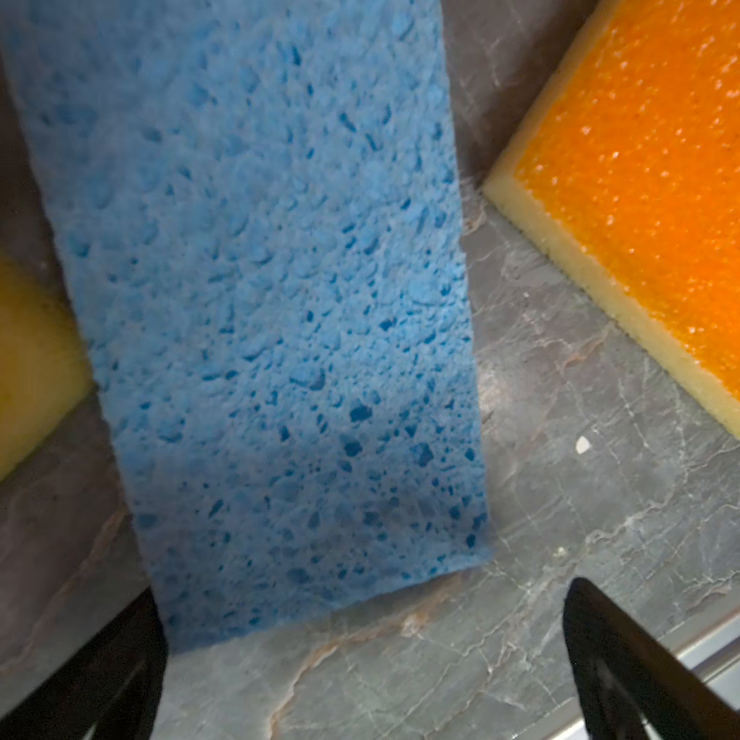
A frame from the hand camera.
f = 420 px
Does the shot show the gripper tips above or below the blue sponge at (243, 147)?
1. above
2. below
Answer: 2. below
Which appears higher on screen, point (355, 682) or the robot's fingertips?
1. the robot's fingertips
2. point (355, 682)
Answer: 1. the robot's fingertips
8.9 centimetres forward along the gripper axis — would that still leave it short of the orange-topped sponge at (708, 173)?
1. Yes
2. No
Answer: 2. No
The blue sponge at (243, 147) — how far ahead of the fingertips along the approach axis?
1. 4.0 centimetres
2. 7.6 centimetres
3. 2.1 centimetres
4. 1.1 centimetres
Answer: 3. 2.1 centimetres
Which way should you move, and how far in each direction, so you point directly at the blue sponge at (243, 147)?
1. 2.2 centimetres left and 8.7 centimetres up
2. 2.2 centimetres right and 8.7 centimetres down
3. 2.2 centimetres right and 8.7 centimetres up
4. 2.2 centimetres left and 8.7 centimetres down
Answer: 1. 2.2 centimetres left and 8.7 centimetres up
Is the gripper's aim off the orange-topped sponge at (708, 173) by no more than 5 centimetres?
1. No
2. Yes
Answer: 1. No
